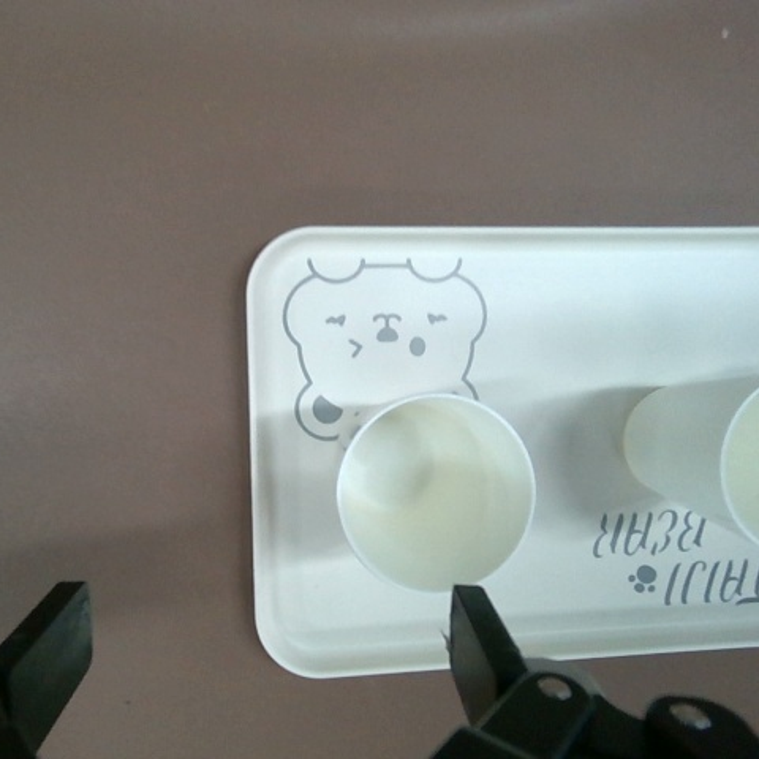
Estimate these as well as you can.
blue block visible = false
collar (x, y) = not in view
